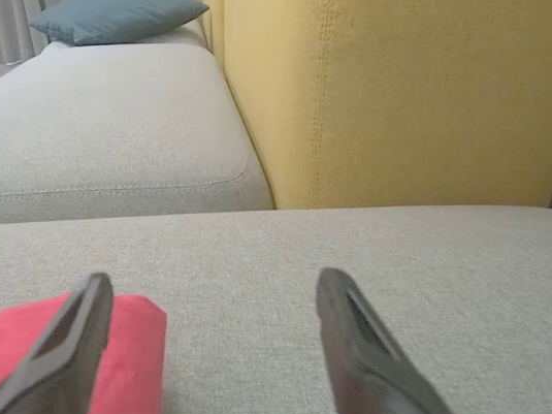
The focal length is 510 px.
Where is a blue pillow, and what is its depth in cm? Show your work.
Pixel: (121, 16)
Opposite edges: (40, 31), (198, 1)
Size in pixels = √((198 - 40)² + (31 - 1)²) = 161 px
Real size ≈ 54.6 cm
Depth = focal length × real size / size in pixels = 510 × 54.6 / 161 = 173.0 cm
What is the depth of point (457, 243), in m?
0.376
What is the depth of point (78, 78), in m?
1.014
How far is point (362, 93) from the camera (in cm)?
50.5
